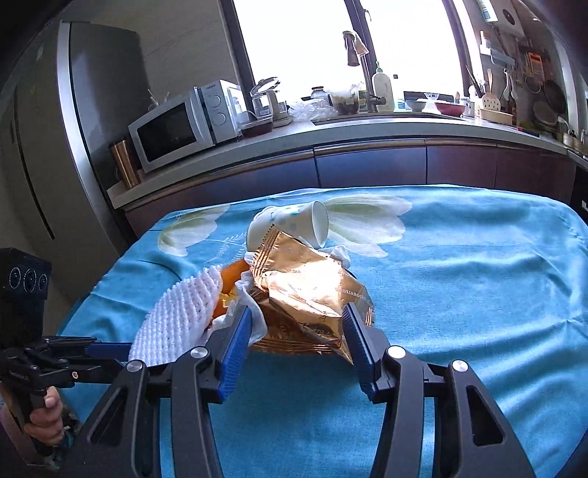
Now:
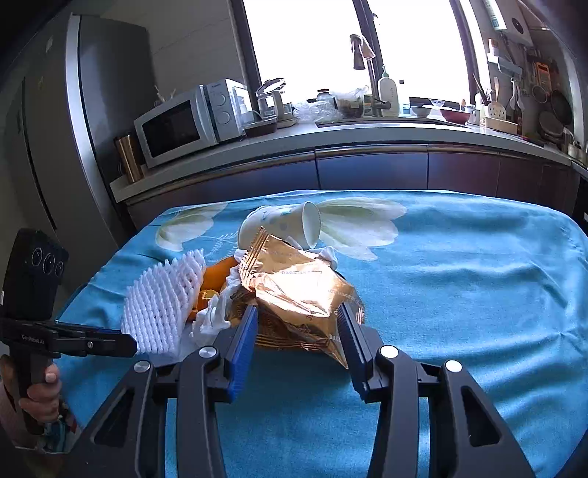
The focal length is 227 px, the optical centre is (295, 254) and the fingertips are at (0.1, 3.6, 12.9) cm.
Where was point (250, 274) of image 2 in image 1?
[262, 272]
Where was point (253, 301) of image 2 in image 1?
[266, 302]
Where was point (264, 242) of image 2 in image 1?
[275, 239]
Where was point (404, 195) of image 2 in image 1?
[408, 190]
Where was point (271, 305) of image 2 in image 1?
[285, 306]
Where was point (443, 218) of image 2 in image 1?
[448, 212]
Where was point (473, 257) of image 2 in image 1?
[480, 250]
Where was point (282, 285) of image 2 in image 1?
[294, 284]
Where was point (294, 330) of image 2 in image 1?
[308, 331]
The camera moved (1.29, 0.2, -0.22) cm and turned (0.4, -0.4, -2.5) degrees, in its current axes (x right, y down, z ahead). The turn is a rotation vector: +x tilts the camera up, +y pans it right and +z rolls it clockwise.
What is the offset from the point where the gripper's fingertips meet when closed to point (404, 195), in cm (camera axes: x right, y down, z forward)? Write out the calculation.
In image 1: (408, 190)
Lens distortion: too large to triangulate
Depth ≈ 29.6 cm
Right of the camera ≈ 16.0 cm
Down from the camera ≈ -8.8 cm
Offset = (right, down, depth) − fingertips = (16.0, -8.8, 29.6) − (0.1, 3.6, 12.9) = (15.9, -12.4, 16.7) cm
If I closed now, would that point be between the fingertips? no
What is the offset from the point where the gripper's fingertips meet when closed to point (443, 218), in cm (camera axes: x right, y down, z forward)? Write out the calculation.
In image 1: (448, 212)
Lens distortion: too large to triangulate
Depth ≈ 24.5 cm
Right of the camera ≈ 19.1 cm
Down from the camera ≈ -4.7 cm
Offset = (right, down, depth) − fingertips = (19.1, -4.7, 24.5) − (0.1, 3.6, 12.9) = (19.0, -8.3, 11.6) cm
If I closed now, would that point be between the fingertips? no
